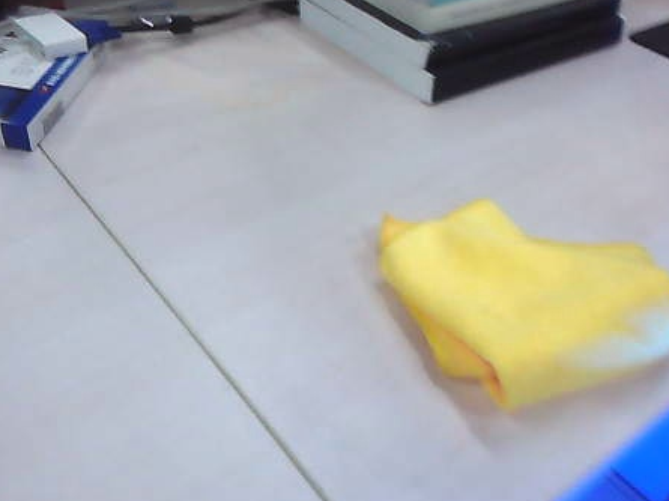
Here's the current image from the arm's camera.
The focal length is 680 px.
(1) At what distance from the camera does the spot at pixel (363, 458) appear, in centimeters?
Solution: Around 33.6 cm.
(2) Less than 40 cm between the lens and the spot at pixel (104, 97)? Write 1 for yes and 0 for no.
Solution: 0
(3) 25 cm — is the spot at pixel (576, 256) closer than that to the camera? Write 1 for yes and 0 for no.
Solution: 0
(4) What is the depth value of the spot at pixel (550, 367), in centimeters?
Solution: 34.6 cm, roughly.
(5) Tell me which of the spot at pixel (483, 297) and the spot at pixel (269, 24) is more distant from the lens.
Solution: That's the spot at pixel (269, 24).
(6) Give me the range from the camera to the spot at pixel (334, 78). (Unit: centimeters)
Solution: Roughly 66.1 cm.
